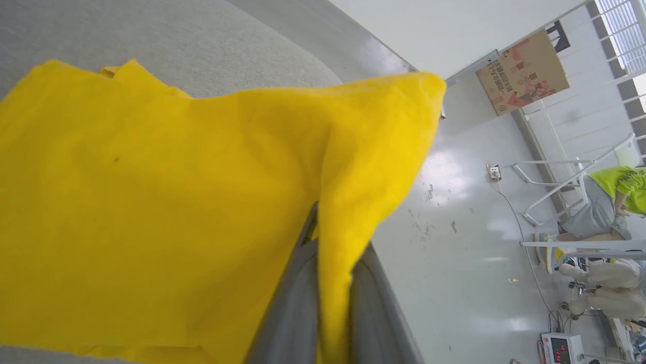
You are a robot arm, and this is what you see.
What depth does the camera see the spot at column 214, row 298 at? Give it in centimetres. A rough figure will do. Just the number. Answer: 13
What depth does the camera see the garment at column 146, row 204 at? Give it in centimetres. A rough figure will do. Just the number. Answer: 14
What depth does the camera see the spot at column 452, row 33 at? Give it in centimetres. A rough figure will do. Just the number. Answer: 102
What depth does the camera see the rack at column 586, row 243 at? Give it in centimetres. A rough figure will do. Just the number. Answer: 149
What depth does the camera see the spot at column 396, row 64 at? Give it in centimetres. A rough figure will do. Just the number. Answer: 121
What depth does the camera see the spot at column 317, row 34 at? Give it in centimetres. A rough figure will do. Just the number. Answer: 98
